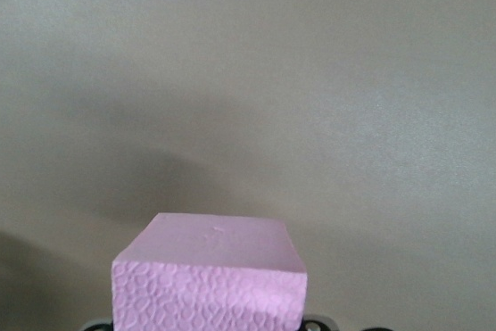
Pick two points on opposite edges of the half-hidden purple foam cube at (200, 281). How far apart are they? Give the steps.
Actual span ~ 5.9 cm
Endpoints: (112, 263), (304, 303)
Apparent span = sqrt((304 - 112)**2 + (303 - 263)**2) = 196 px
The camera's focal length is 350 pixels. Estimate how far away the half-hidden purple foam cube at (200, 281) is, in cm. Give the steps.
Depth = focal length * actual span / apparent span = 350 * 5.9 / 196 = 10.5 cm
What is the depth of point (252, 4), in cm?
27.3
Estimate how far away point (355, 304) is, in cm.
30.0
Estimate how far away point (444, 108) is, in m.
0.27
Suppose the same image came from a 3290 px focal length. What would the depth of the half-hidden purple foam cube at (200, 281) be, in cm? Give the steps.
Depth = focal length * actual span / apparent span = 3290 * 5.9 / 196 = 99.0 cm
